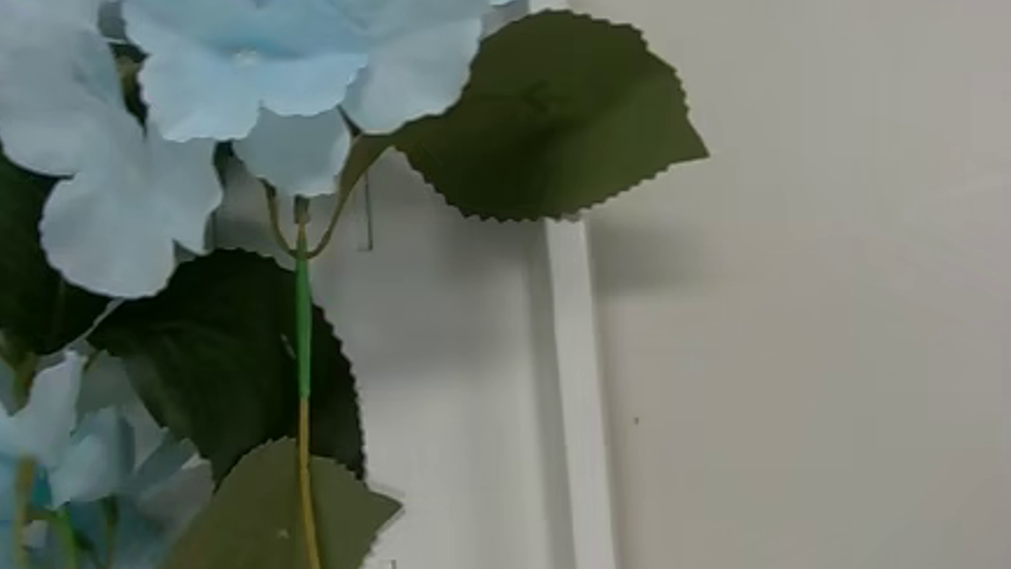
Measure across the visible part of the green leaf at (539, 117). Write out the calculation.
Actual size ≈ 5.8 cm
Edges: (501, 30), (579, 208)
Size in the image = √((579 − 501)² + (208 − 30)²) = 194 px
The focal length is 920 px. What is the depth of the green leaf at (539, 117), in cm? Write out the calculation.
Depth = focal length × actual size / size in the image = 920 × 5.8 / 194 = 27.5 cm
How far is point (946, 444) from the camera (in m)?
0.34
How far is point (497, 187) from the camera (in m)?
0.29
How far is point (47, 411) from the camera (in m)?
0.22
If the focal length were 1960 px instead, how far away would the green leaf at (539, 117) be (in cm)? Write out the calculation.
Depth = focal length × actual size / size in the image = 1960 × 5.8 / 194 = 58.6 cm
